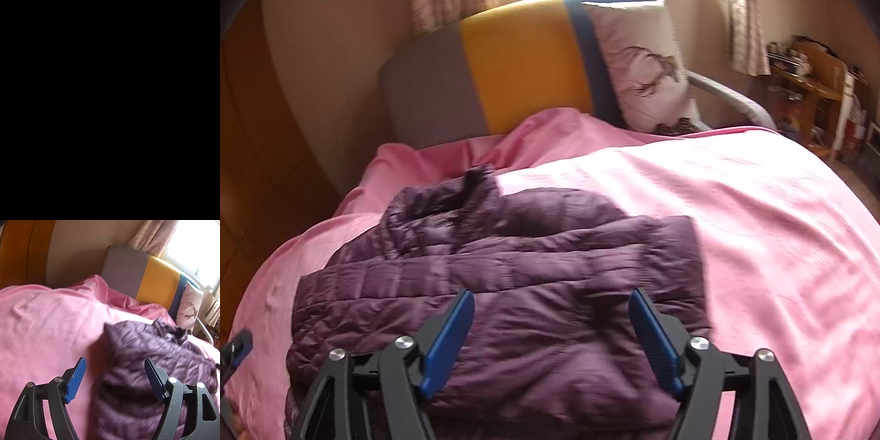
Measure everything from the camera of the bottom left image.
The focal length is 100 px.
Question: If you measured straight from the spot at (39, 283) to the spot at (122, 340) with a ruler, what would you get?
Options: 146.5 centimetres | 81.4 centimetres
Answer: 146.5 centimetres

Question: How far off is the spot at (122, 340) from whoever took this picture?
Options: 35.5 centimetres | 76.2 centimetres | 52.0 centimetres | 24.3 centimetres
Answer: 24.3 centimetres

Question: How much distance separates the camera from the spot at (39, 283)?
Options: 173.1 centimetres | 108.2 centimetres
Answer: 108.2 centimetres

